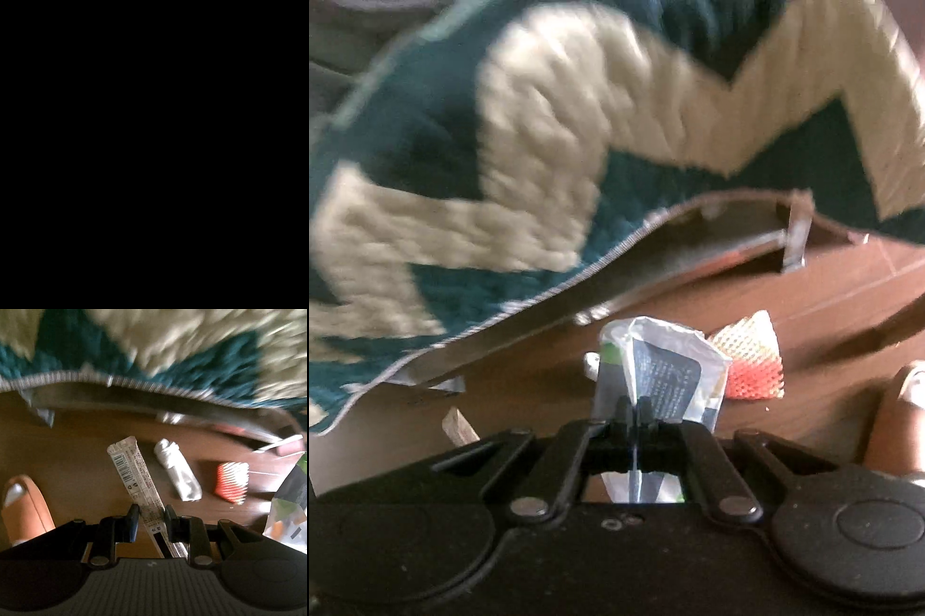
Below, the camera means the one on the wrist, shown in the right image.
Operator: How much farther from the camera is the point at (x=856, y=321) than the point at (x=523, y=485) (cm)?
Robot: About 30.7 cm.
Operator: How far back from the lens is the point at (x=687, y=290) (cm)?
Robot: The depth is 46.1 cm.
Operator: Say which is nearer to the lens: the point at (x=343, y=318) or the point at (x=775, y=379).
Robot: The closer one is the point at (x=343, y=318).
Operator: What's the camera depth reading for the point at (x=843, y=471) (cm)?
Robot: The point at (x=843, y=471) sits about 5.7 cm away.
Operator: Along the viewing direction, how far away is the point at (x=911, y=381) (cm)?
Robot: Depth: 29.8 cm.
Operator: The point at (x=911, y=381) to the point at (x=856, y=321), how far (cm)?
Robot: About 10.6 cm apart.
